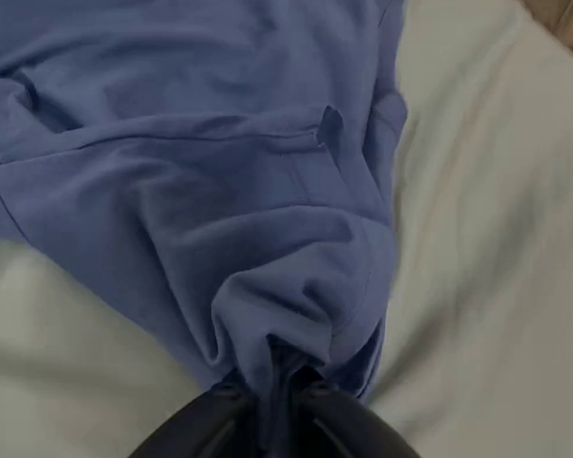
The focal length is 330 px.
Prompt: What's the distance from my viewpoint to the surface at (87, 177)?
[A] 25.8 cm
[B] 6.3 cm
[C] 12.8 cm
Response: [C]

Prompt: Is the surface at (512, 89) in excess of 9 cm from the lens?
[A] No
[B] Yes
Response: [B]

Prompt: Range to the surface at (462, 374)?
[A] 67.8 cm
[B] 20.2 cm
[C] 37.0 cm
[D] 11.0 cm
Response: [D]

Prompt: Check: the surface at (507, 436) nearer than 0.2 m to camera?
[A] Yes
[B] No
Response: [A]

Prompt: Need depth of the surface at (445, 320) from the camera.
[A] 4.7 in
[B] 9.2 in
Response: [A]

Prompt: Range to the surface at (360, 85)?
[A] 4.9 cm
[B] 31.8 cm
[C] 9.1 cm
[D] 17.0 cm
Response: [D]

